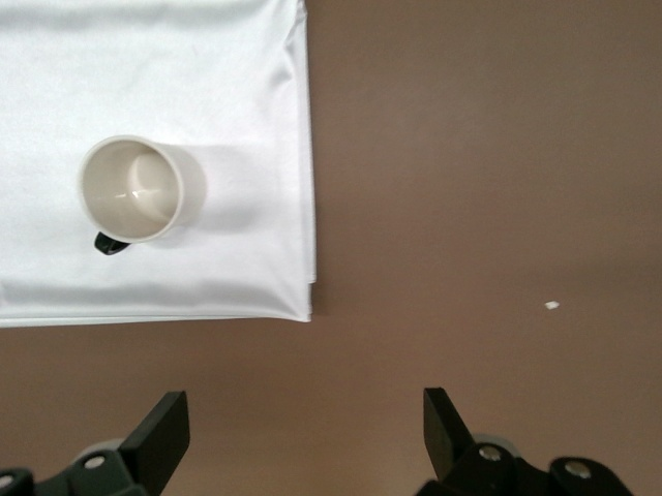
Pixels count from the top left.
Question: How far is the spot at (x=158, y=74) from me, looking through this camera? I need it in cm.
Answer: 40.7

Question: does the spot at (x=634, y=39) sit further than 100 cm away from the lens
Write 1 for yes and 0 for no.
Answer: 0

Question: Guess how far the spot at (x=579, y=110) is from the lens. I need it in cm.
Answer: 41.4

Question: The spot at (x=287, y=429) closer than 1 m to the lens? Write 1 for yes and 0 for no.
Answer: 1

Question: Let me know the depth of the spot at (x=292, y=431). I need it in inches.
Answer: 19.5

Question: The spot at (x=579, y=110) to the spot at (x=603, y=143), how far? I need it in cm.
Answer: 4.5

